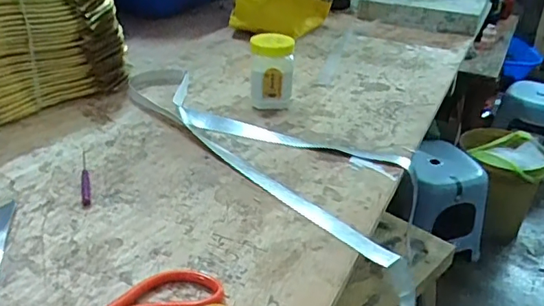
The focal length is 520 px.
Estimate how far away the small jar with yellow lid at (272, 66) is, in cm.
83.7
